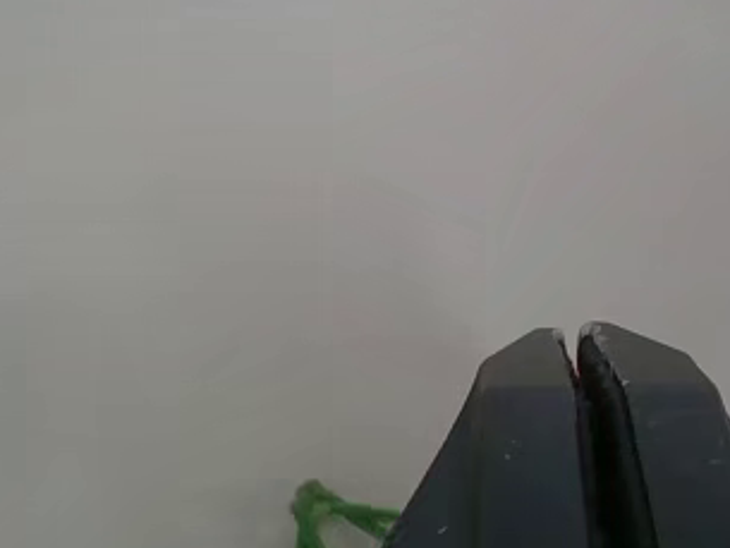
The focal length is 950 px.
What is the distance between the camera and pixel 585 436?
7.3 centimetres

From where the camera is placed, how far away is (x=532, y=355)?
0.085 metres

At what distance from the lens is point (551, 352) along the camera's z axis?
0.085 metres

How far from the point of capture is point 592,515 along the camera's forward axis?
67 mm

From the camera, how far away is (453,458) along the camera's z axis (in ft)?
0.239

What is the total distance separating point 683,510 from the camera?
2.45 inches

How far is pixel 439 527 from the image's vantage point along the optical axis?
6.7 cm

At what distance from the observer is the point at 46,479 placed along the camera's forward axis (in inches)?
4.94

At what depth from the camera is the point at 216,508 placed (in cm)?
13.0

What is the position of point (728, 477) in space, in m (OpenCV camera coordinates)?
(0.026, 0.015, 0.064)
